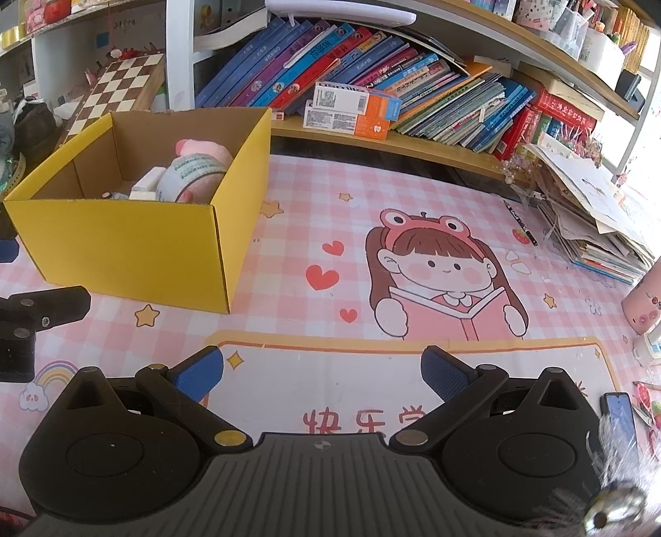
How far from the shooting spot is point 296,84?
1.554 ft

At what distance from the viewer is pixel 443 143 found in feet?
1.79

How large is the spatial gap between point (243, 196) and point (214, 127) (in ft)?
0.48

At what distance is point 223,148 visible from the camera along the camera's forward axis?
1.098 ft

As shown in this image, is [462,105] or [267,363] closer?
[267,363]

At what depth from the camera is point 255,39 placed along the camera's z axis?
412 millimetres

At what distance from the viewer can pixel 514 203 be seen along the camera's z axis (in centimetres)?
51.3

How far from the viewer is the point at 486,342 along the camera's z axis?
285 millimetres

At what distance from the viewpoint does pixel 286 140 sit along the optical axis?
57.4 cm

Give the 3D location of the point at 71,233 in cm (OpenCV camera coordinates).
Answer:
(-21.1, -3.5, 19.8)

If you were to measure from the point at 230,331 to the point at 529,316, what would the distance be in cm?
34.6

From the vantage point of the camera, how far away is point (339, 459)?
49 mm

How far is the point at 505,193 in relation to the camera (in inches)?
23.12

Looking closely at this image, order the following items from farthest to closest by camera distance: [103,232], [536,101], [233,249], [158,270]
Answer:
[536,101], [233,249], [158,270], [103,232]

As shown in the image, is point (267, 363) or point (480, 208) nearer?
point (267, 363)

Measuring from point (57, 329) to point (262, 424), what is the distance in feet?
0.74

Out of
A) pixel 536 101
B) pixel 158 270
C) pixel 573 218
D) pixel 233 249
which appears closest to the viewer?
pixel 158 270

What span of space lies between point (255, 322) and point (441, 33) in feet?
2.32

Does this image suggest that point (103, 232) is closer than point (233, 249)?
Yes

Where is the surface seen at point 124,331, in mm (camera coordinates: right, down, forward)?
(-179, 52, 238)

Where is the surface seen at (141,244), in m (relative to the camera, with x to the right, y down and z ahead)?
(-0.136, -0.023, 0.206)

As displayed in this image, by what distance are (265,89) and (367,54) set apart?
0.632 ft

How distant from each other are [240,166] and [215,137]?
5.98 inches
